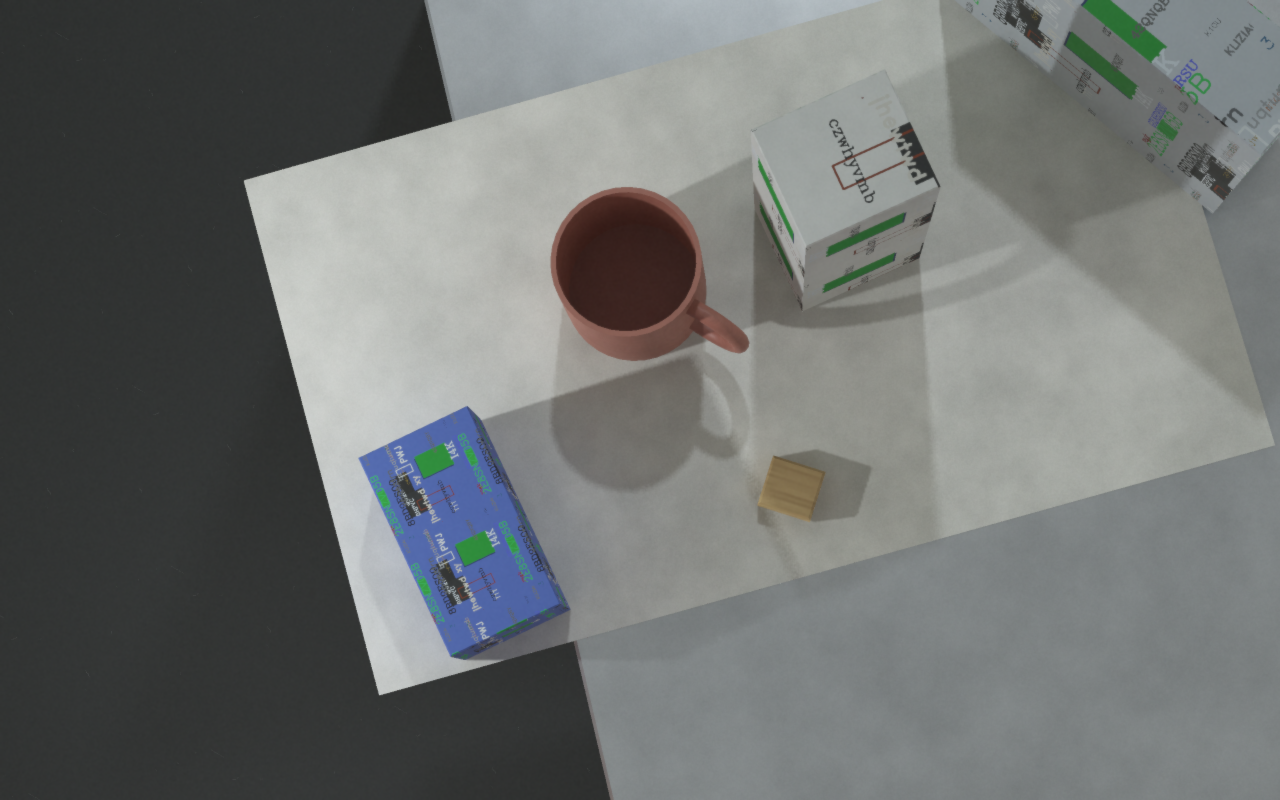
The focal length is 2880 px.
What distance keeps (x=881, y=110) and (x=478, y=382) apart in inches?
13.32

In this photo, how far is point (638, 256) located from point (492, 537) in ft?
0.65

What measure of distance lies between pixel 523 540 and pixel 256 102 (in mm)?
1167

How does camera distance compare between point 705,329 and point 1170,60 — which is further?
point 705,329

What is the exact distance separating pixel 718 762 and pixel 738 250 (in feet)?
0.97

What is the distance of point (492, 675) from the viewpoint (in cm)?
259.8

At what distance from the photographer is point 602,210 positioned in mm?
1622

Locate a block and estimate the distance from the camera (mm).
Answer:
(791,488), 1652 mm

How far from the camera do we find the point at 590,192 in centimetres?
169.3

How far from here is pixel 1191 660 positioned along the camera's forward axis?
1.65 meters

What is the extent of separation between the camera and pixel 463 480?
1600 millimetres

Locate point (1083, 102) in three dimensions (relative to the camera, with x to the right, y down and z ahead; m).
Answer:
(0.258, -0.173, 1.675)

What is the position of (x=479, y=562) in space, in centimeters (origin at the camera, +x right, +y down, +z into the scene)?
(-8.9, 9.0, 159.4)

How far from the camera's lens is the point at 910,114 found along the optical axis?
66.48 inches

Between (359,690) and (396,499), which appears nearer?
(396,499)

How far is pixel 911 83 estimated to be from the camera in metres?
1.69

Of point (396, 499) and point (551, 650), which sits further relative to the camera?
point (551, 650)

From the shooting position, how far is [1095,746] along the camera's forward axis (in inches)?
64.68
